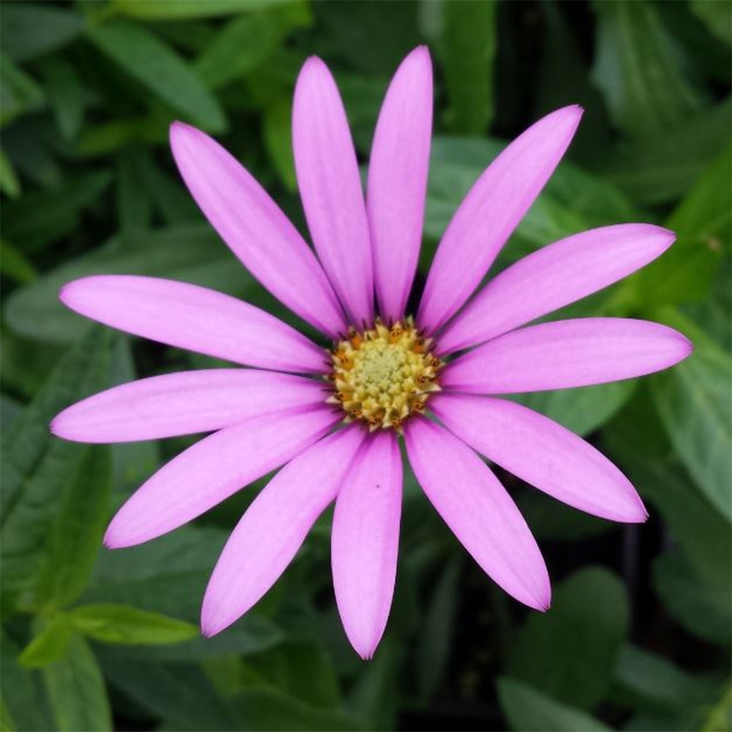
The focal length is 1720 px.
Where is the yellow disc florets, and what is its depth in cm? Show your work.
Location: (384, 373)
Edges: (340, 404), (430, 341)
Size in pixels = sqrt((430 - 340)^2 + (404 - 341)^2) = 110 px
Physical size ≈ 1.3 cm
Distance from the camera = focal length * physical size / size in pixels = 1720 * 1.3 / 110 = 20.3 cm
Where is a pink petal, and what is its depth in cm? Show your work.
Location: (399, 182)
Edges: (388, 318), (416, 48)
Size in pixels = sqrt((416 - 388)^2 + (318 - 48)^2) = 271 px
Physical size ≈ 2.8 cm
Distance from the camera = focal length * physical size / size in pixels = 1720 * 2.8 / 271 = 17.8 cm
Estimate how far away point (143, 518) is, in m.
0.164
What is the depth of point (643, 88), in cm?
25.4
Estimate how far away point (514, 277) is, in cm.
17.2
